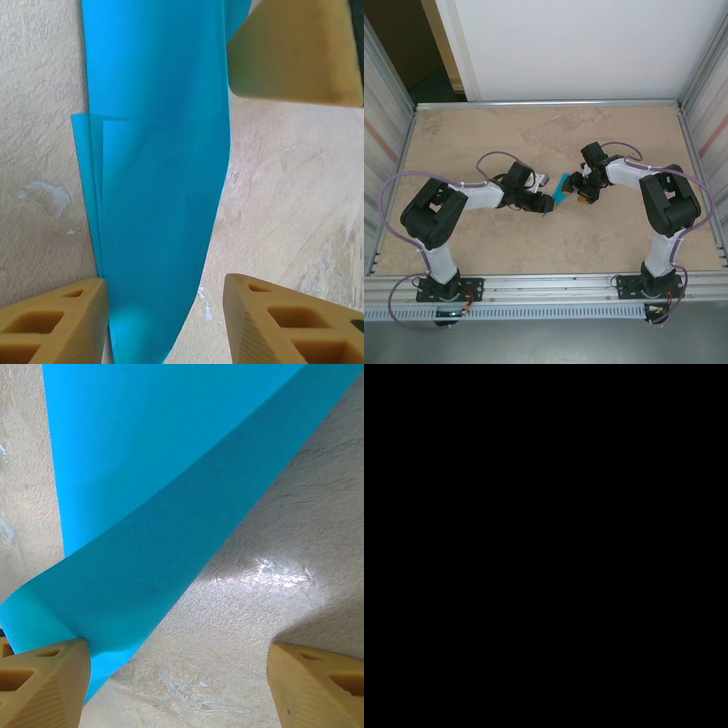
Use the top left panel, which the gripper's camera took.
(1) Find the gripper displacement, left-right and up-down in the camera view, that aligns it with the strip at (155,151). Use millimetres.
Solution: left by 3, then up by 39
